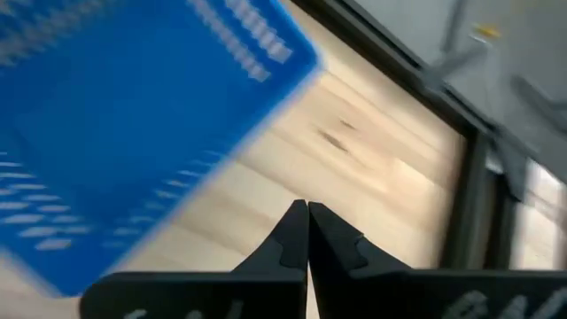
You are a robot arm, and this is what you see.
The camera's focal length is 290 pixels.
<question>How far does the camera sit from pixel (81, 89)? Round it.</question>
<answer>6in</answer>
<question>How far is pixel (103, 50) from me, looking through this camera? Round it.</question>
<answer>6in</answer>
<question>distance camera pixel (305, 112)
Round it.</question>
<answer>8in</answer>
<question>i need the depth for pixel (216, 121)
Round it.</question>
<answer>7in</answer>
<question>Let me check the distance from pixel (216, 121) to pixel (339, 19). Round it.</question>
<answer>5in</answer>
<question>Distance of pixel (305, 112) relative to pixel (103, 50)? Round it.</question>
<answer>5in</answer>
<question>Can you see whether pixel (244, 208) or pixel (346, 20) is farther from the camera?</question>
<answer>pixel (346, 20)</answer>
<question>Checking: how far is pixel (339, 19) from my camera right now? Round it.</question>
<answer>9in</answer>
